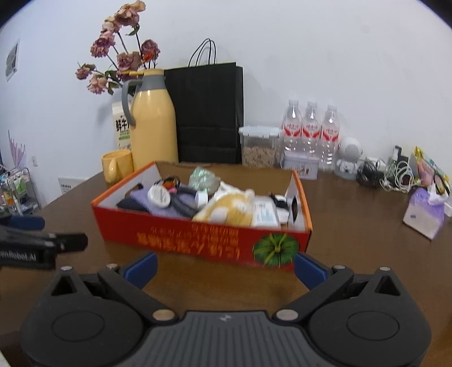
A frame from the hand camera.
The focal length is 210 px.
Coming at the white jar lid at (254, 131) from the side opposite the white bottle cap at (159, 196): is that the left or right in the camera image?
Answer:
right
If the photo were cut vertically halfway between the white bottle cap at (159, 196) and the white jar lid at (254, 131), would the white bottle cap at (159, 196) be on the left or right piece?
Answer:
left
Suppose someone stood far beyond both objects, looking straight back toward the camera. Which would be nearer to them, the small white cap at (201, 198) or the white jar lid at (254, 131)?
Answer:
the white jar lid
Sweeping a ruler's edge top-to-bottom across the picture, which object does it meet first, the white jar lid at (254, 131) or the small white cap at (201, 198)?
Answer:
the white jar lid
